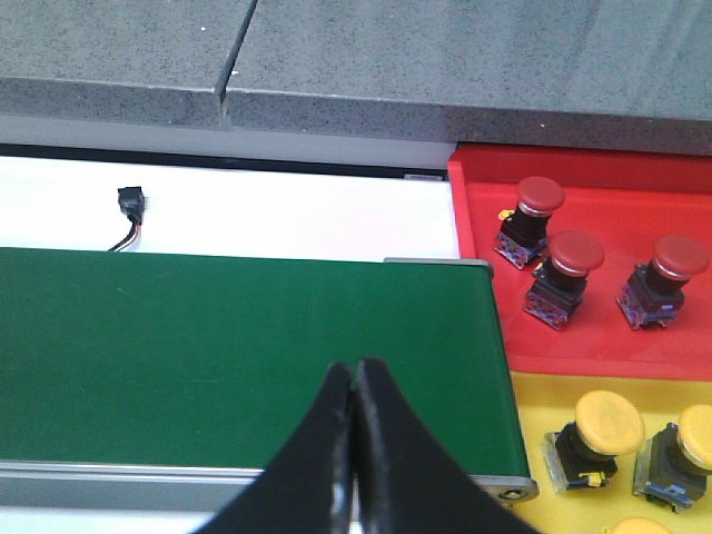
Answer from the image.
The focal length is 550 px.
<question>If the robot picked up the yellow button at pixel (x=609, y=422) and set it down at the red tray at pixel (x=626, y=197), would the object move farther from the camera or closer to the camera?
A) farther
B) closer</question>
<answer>A) farther</answer>
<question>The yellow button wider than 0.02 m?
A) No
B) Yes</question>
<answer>B) Yes</answer>
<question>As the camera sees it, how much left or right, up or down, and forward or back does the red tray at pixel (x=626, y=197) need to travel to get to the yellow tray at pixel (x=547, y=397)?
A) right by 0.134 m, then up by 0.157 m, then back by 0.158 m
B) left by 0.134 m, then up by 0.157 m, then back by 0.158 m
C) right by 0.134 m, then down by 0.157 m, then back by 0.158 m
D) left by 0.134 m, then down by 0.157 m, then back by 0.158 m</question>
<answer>D) left by 0.134 m, then down by 0.157 m, then back by 0.158 m</answer>
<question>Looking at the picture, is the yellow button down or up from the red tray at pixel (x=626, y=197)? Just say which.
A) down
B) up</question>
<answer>A) down</answer>
